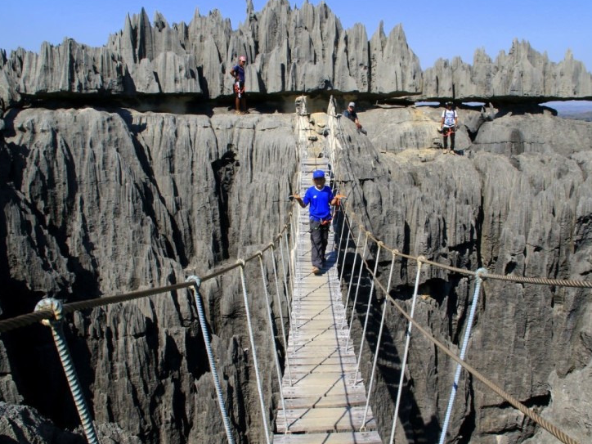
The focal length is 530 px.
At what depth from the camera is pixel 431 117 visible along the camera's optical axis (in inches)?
583

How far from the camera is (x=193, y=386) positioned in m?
10.4

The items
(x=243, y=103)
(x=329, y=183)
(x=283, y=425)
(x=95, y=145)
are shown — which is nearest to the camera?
(x=283, y=425)

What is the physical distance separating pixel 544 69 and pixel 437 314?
9.31 meters

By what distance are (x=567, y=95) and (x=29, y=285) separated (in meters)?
15.2

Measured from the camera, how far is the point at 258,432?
33.9 ft

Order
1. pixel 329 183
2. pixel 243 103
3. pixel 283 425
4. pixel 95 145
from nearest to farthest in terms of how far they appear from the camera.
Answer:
1. pixel 283 425
2. pixel 329 183
3. pixel 95 145
4. pixel 243 103

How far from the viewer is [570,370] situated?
11.6 m

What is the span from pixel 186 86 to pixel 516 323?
9.48 metres

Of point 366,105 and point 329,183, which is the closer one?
point 329,183

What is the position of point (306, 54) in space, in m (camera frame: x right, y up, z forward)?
(0.28, 4.54, 14.47)

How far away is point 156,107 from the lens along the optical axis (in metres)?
13.7

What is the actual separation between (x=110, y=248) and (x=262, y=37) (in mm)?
7423

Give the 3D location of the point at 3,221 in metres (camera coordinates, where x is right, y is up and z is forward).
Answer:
(-5.33, 0.02, 9.98)

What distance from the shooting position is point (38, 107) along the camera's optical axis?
40.9 feet

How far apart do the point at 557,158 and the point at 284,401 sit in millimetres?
11269

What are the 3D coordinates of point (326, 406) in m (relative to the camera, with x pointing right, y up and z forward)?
(0.24, -1.42, 4.10)

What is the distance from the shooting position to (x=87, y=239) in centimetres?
1101

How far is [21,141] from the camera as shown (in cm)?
1093

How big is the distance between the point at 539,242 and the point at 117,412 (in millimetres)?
9251

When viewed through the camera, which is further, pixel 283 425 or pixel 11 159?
pixel 11 159

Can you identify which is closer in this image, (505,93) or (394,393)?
(394,393)

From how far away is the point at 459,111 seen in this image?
1578 cm
